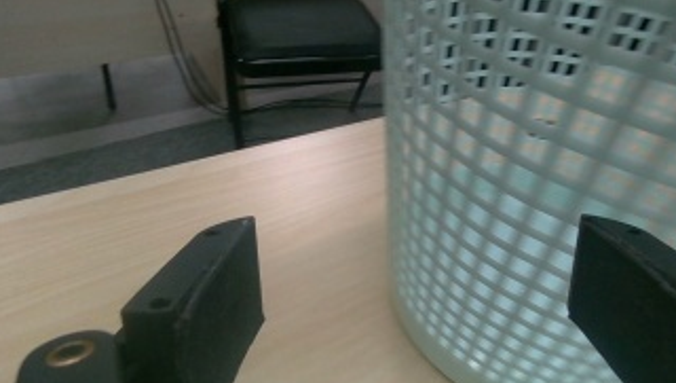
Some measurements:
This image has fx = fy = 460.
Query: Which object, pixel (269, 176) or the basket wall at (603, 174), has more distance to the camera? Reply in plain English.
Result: In terms of distance to the camera, between pixel (269, 176) and the basket wall at (603, 174) the larger belongs to pixel (269, 176).
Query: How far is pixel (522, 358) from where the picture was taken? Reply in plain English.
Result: Pixel (522, 358) has a depth from the camera of 0.200 m.
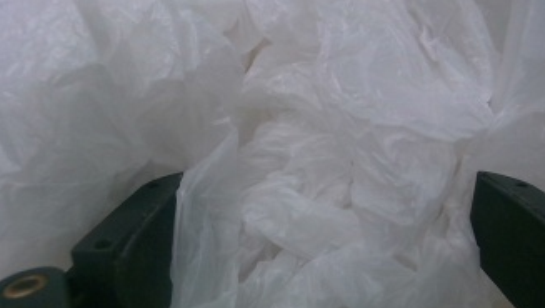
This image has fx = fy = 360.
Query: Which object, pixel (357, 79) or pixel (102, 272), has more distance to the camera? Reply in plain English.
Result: In terms of distance to the camera, between pixel (357, 79) and pixel (102, 272) the larger belongs to pixel (357, 79).
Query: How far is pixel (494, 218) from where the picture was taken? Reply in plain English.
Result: Pixel (494, 218) has a depth from the camera of 0.088 m.
